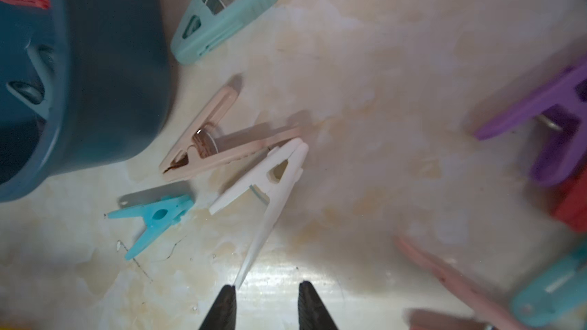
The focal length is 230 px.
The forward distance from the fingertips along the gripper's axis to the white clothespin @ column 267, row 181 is 4.5 centimeters.
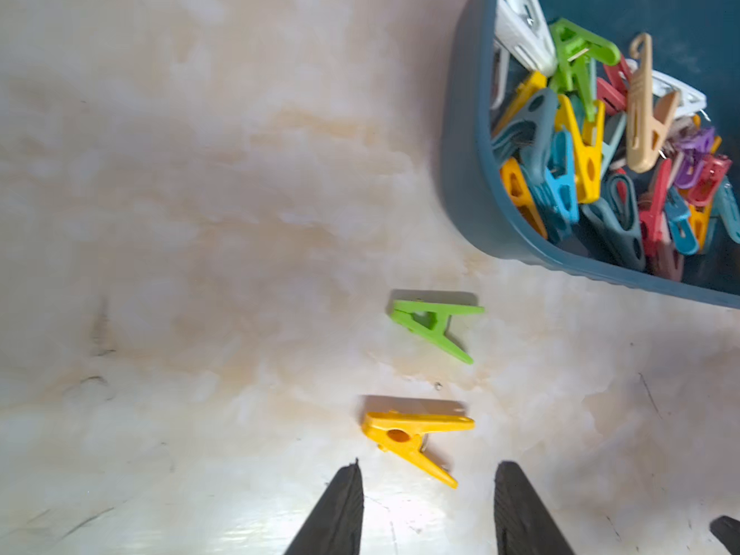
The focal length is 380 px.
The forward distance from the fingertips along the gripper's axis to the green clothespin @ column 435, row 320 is 9.3 centimeters.
